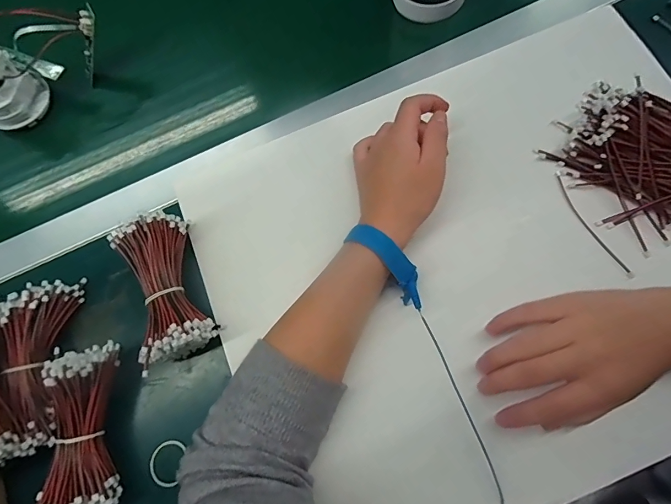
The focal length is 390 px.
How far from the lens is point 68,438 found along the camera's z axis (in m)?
0.295

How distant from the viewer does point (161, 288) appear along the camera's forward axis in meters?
0.320

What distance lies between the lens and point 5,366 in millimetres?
312

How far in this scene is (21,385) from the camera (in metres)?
0.307

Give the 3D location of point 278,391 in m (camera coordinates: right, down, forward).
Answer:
(-0.039, 0.096, 0.264)

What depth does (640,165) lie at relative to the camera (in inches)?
12.87

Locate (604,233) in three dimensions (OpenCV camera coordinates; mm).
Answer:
(234, -16, 336)

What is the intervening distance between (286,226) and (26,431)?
279 millimetres

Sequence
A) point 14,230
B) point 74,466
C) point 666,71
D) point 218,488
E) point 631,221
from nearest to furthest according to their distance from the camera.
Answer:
1. point 218,488
2. point 74,466
3. point 631,221
4. point 666,71
5. point 14,230

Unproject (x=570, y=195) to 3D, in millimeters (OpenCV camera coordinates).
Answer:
(212, -51, 347)

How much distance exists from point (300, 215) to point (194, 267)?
0.130 metres

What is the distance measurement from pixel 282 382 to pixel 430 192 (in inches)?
7.10

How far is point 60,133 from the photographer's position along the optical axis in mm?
461

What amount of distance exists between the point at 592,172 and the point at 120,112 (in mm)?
517

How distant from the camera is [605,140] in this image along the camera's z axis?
1.085 ft

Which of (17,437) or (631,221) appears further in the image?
(631,221)

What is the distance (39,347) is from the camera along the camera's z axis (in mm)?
324

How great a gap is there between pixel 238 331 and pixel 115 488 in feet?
0.487

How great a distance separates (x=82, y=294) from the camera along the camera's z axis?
36.0 cm

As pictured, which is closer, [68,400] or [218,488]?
[218,488]

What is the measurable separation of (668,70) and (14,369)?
63.8 cm

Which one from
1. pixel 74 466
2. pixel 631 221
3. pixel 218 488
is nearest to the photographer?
pixel 218 488

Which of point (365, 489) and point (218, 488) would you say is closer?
point (218, 488)
